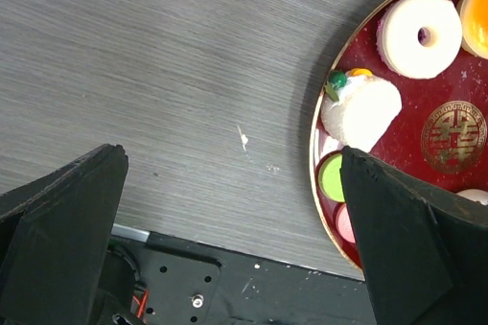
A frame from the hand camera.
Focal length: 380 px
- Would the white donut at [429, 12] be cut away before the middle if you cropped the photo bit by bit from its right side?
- yes
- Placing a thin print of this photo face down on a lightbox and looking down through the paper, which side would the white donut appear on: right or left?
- left
